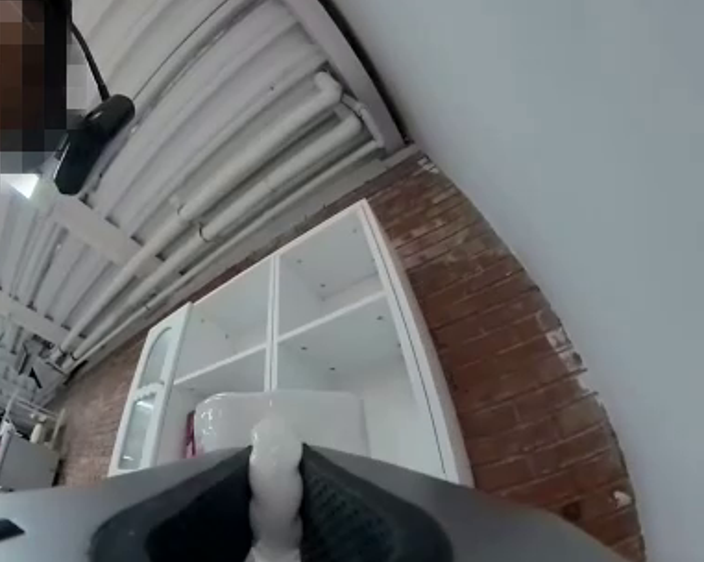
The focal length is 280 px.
(1) How far from the camera would you say the spot at pixel column 71, row 357 is? Roughly is fine. Tell me briefly.
Solution: Roughly 198 centimetres.
(2) What distance is the spot at pixel column 226, row 339 from the camera at? Roughly is fine. Tell me briefly.
Solution: 100 centimetres or so.
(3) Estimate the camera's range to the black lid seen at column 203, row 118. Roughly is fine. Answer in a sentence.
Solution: I'd need a view that shows the black lid, and this one doesn't.
